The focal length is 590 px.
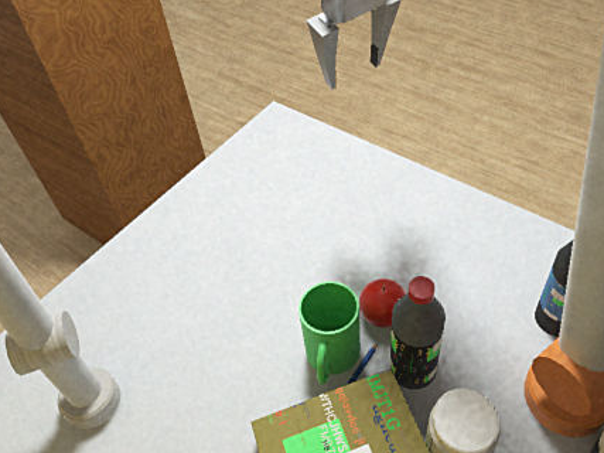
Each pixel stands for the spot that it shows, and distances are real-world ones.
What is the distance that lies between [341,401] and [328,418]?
0.026 meters

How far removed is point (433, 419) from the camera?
2.198 feet

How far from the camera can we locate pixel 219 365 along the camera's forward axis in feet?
2.787

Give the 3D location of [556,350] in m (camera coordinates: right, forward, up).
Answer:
(0.297, 0.676, -0.144)

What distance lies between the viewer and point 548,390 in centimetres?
71.0

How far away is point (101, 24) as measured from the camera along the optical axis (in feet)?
4.244

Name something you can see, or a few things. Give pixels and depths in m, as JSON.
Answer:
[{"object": "mug", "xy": [330, 314], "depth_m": 0.846}, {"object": "jar", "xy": [463, 435], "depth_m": 0.654}]

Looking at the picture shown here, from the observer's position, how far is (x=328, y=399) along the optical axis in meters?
0.747

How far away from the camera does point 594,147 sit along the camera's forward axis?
47.9 cm

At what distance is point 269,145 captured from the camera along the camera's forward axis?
113.1cm

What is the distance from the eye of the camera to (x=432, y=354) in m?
0.730

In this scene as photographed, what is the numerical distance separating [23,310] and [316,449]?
0.358m

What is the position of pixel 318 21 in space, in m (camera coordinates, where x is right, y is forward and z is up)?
(0.021, 0.700, 0.246)
